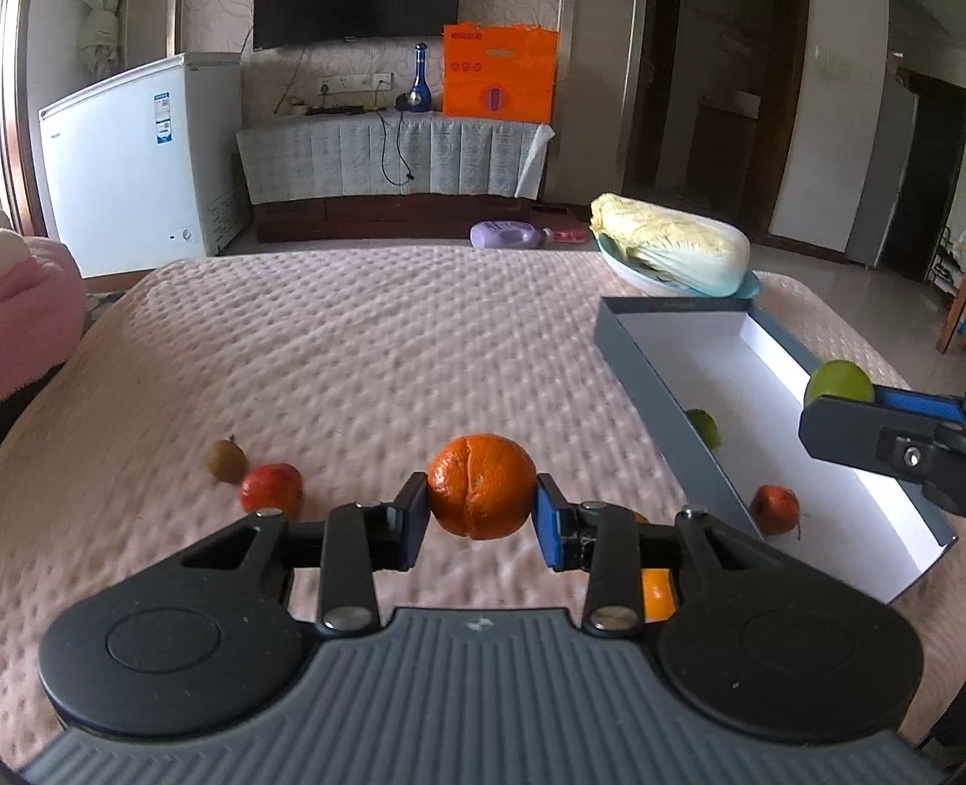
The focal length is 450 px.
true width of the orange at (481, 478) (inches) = 1.3
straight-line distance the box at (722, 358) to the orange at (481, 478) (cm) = 32.2
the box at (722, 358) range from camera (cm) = 36.8
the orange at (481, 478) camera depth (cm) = 13.7
